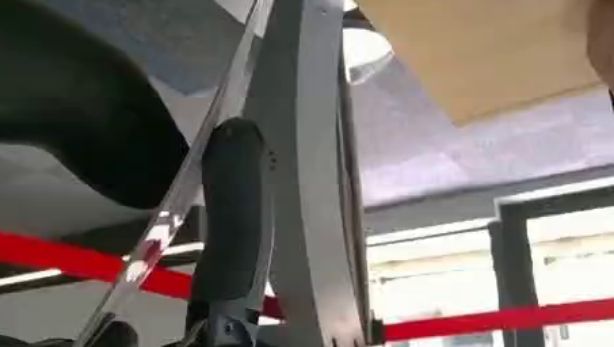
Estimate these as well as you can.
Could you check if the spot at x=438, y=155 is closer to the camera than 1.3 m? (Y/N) N
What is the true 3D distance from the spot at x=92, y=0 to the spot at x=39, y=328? 2.40 m
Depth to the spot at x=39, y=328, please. 3.19 m
